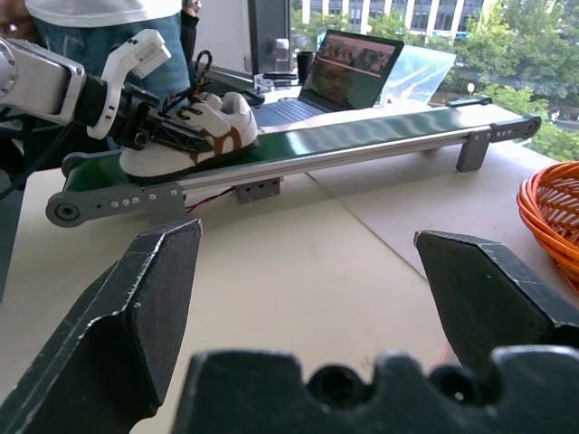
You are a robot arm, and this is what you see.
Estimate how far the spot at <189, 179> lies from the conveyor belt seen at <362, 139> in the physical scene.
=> Roughly 21.1 cm.
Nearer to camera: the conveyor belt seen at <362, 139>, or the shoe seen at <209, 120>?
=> The shoe.
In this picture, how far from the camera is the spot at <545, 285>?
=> Roughly 6.5 cm.
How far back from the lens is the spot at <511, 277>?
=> Roughly 6.6 cm.
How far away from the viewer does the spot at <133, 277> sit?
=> Roughly 6.4 cm.
